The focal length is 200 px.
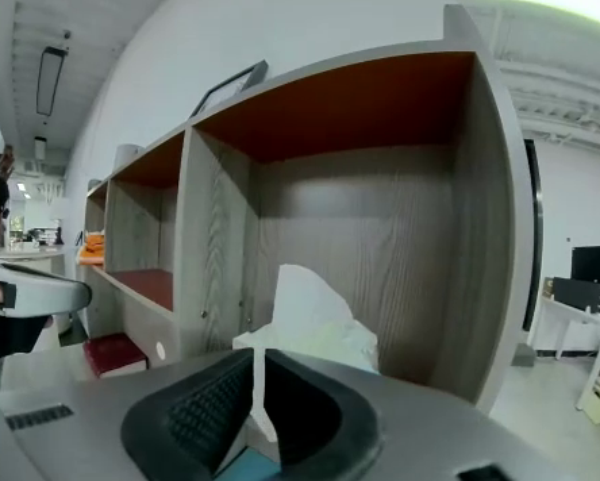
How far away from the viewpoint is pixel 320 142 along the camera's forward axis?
0.23m

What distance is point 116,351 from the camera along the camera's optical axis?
1.376ft

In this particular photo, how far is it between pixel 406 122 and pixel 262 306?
0.28m

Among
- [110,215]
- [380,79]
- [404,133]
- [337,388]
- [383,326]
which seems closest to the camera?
[337,388]

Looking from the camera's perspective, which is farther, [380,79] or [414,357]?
[414,357]

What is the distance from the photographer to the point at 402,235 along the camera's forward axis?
0.22 metres

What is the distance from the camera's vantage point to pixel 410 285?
212 mm

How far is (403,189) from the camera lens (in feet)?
0.72

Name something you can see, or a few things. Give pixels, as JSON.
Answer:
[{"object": "pack", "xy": [311, 314]}]

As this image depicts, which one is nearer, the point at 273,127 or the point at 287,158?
the point at 273,127

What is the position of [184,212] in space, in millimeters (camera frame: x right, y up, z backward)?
(-113, 29, -180)

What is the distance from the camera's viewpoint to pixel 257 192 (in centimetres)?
28.8

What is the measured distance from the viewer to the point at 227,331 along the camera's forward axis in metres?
0.24

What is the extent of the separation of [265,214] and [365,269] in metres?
0.15

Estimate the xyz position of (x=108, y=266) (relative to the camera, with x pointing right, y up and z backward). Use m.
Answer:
(-0.394, -0.052, -0.310)

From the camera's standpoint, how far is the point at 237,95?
0.505 feet

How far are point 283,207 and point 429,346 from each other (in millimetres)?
246

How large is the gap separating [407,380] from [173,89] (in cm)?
80.3
